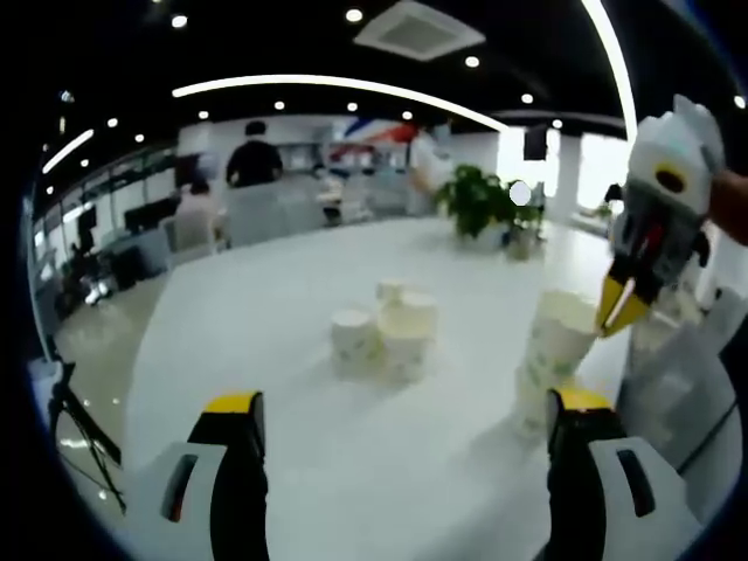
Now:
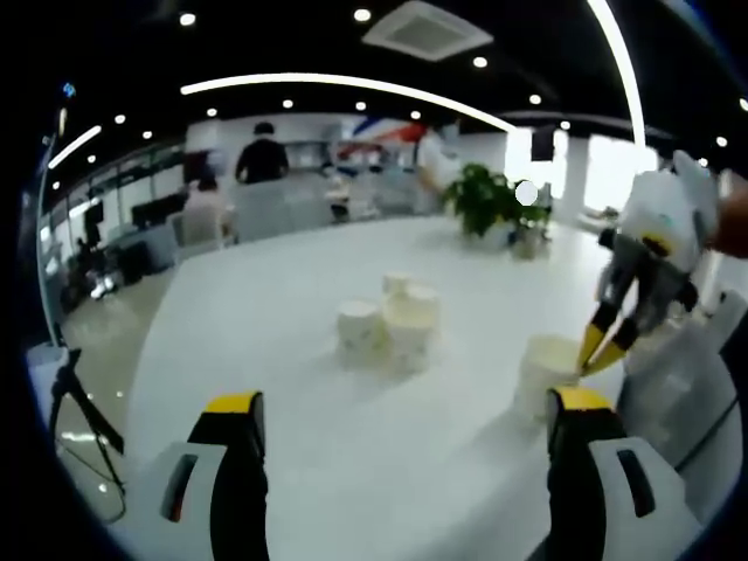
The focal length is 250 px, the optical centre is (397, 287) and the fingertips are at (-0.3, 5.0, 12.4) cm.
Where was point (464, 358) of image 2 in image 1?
[461, 365]
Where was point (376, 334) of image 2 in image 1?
[371, 344]
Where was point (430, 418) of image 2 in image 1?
[428, 428]
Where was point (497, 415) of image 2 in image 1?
[495, 422]
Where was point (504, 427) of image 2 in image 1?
[502, 435]
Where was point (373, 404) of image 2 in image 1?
[370, 414]
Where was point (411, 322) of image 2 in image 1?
[406, 332]
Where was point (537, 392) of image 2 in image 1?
[536, 402]
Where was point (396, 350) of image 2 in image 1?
[392, 359]
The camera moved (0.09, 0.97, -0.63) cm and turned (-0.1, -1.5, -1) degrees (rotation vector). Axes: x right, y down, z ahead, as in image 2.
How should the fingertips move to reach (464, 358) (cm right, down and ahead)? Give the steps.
Match in image 1: (461, 365)
Lens distortion: small
With the camera's turn undone = (461, 365) rotated by (0.1, 1.5, 1) degrees = (467, 366)
Parallax in y = 366 − 358 = 8 px, too small to triangulate
Estimated depth ≈ 35.4 cm
Right of the camera ≈ 10.0 cm
Down from the camera ≈ 10.6 cm
From the fingertips = (right, down, depth) − fingertips = (10.0, 10.6, 35.4) − (-0.3, 5.0, 12.4) = (10.3, 5.6, 23.0) cm
Between the fingers? no
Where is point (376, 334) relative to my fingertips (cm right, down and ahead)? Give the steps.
Match in image 1: (371, 344)
Lens distortion: small
With the camera's turn undone = (371, 344) rotated by (0.1, 1.5, 1) degrees = (377, 343)
Parallax in y = 343 − 334 = 9 px, too small to triangulate
Estimated depth ≈ 32.0 cm
Right of the camera ≈ -2.7 cm
Down from the camera ≈ 6.2 cm
From the fingertips = (right, down, depth) − fingertips = (-2.7, 6.2, 32.0) − (-0.3, 5.0, 12.4) = (-2.4, 1.2, 19.6) cm
Between the fingers? no
